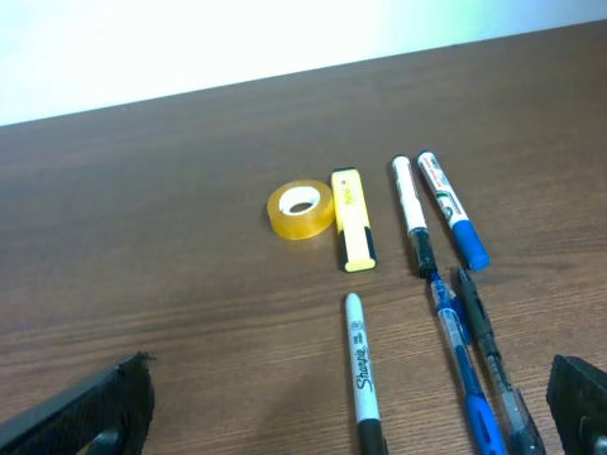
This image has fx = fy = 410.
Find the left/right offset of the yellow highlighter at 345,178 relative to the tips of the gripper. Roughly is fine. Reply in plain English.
Close to 1 cm left.
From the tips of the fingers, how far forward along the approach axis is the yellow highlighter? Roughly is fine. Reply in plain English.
27 cm in the pointing direction.
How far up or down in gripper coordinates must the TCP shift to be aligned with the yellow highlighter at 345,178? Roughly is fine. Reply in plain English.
The TCP, moving up or down in gripper coordinates to center on the yellow highlighter at 345,178, needs to go 4 cm down.
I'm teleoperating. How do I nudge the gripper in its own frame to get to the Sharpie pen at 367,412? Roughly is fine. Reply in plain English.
That's 1 cm right, 11 cm down and 8 cm forward.
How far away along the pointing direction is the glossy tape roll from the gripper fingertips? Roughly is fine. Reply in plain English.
Approximately 25 cm.
